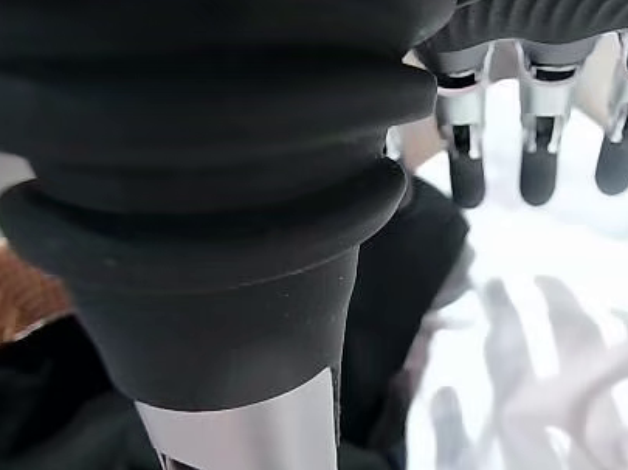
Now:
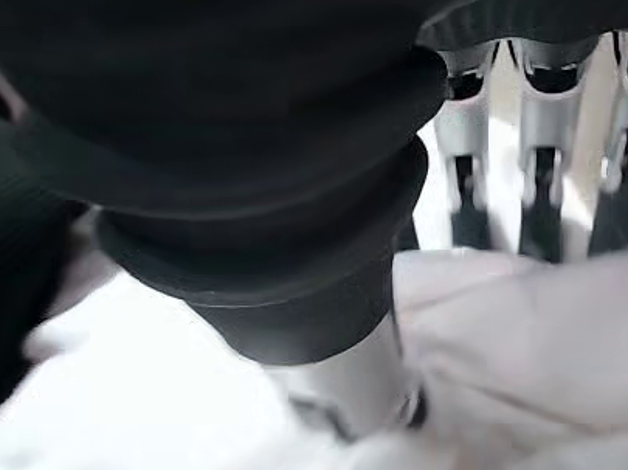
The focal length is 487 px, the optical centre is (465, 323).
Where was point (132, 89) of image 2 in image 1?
on the gripper
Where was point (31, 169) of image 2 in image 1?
on the gripper
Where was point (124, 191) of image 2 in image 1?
on the gripper
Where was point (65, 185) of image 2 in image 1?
on the gripper
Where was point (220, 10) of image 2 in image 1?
on the gripper
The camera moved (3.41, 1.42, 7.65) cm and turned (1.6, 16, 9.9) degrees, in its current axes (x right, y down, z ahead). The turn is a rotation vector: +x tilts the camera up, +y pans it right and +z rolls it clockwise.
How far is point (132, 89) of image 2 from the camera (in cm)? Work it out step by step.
In image 1: it moves with the camera, so can't triangulate
Depth by eye ≈ 4.4 cm
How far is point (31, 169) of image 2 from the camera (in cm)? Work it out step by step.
In image 1: it moves with the camera, so can't triangulate
Depth by eye ≈ 5.0 cm
